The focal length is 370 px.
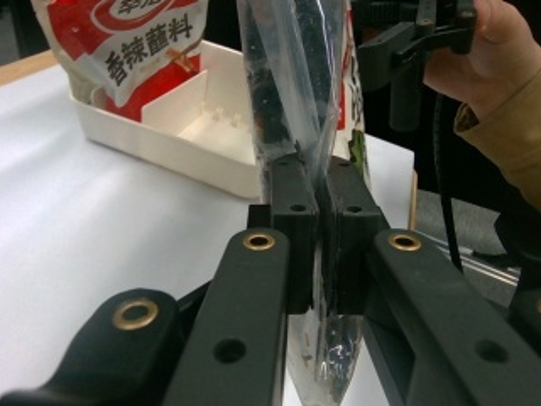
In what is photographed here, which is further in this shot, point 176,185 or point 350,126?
point 176,185

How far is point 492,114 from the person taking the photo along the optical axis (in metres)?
0.297

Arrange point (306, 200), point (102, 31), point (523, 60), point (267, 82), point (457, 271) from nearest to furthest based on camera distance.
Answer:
point (457, 271), point (306, 200), point (267, 82), point (523, 60), point (102, 31)

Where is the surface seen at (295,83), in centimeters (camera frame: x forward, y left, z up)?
(10.5, -0.7, 3.4)

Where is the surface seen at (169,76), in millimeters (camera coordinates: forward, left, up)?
(398, 108, 136)

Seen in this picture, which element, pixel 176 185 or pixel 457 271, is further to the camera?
pixel 176 185

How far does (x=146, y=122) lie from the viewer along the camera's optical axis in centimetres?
36.8

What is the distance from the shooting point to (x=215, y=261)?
311 millimetres

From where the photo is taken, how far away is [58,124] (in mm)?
412

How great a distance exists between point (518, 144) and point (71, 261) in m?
0.377

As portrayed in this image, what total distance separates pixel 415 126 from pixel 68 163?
0.329m

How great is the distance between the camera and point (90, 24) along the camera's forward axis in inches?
11.62

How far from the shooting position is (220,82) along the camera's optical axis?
1.464 ft

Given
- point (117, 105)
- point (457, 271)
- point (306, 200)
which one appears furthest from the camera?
point (117, 105)

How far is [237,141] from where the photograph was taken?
17.72 inches

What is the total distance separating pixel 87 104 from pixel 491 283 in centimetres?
137.8

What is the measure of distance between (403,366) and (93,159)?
0.379 meters

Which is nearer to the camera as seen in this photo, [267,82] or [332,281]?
[332,281]

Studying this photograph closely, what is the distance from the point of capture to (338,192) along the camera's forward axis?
0.095 m

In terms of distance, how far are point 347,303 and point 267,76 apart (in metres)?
0.071

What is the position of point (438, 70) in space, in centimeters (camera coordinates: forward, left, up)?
(29.2, -13.7, 10.8)

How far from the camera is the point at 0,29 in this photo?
1985 mm

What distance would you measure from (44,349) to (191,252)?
0.120 m
